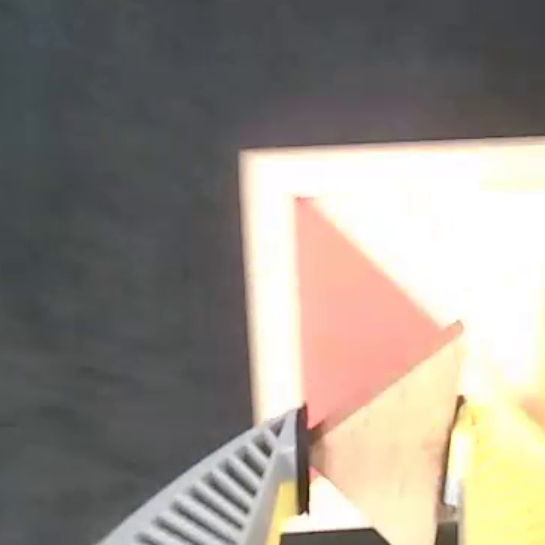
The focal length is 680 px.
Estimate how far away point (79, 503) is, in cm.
21.6
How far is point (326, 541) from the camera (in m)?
0.23
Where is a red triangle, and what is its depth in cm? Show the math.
Location: (365, 333)
Endpoints: (301, 313), (420, 308)
Size in the image = √((420 - 301)² + (313 - 308)²) = 119 px
Physical size ≈ 3.5 cm
Depth = focal length × physical size / size in the image = 680 × 3.5 / 119 = 20.0 cm
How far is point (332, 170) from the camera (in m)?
0.19
